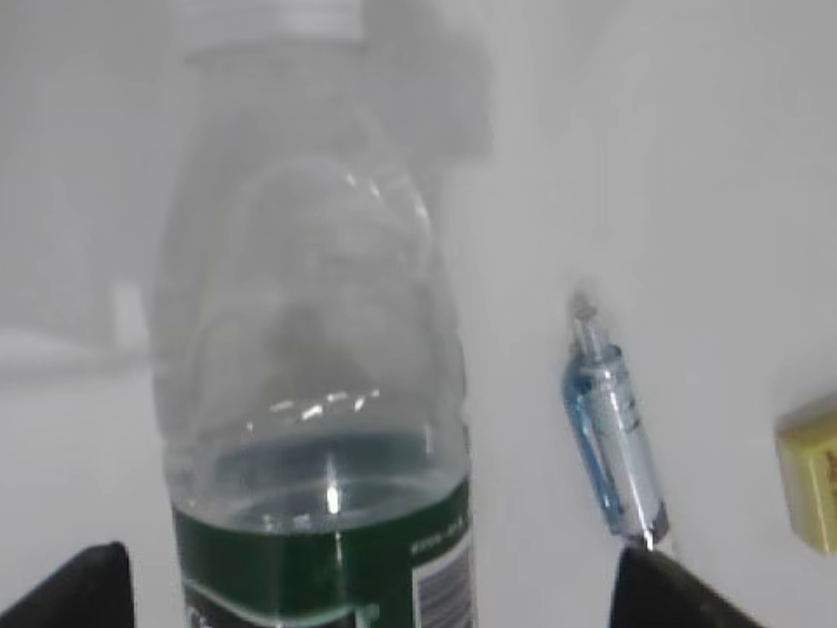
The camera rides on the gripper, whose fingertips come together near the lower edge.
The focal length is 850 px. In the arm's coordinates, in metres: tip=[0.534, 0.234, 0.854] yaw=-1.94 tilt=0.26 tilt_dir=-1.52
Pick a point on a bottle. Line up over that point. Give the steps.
Bottle: pixel (310, 359)
Spot straight below the gripper: (333, 533)
Error right in the picture ≈ 0.006 m, after correcting for the viewing angle (in raw pixels, the point is left of the landing spot)
Error up in the picture ≈ 0.017 m
Picture right, in the arm's axes = (cos(yaw), sin(yaw)) = (cos(-1.94), sin(-1.94)) = (-0.361, -0.933)
Picture up, in the arm's axes = (-sin(yaw), cos(yaw)) = (0.933, -0.361)
Move = error right × picture right + error up × picture up = 0.006 × (-0.361, -0.933) + 0.017 × (0.933, -0.361) = (0.014, -0.012) m
New position = tip + move = (0.534, 0.234) + (0.014, -0.012) = (0.548, 0.222) m
Distance to move = √(0.014² + (-0.012)²) = 0.018 m
Already lined up (within 0.02 m)? 0.018 < 0.02, so yes
